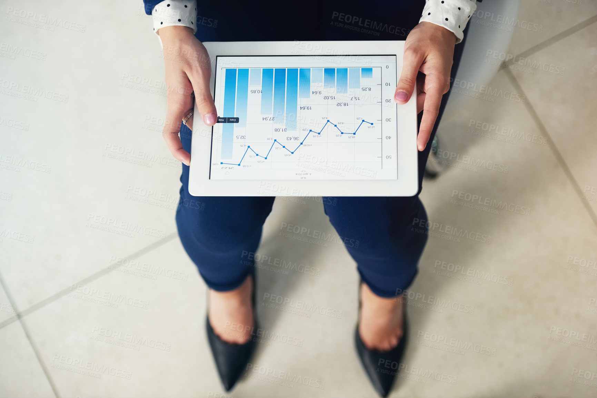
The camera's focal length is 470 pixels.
The black pointed high heel shoe at (231, 351) and the white digital tablet at (305, 121): distance?
=> 16.9 in
Which of the black pointed high heel shoe at (231, 351) or the white digital tablet at (305, 121) is the shorter distance from the camera?
=> the white digital tablet
How far into the scene is the surface at (478, 282), counting from the camera?
=> 31.8 in
When you look at this photo, can you tell me which of the two, the surface at (277, 179) or the surface at (60, 207), is positioned farther away from the camera that took it?
=> the surface at (60, 207)
How far does the surface at (357, 189) lie from the point of view of this shot?
=> 19.8 in
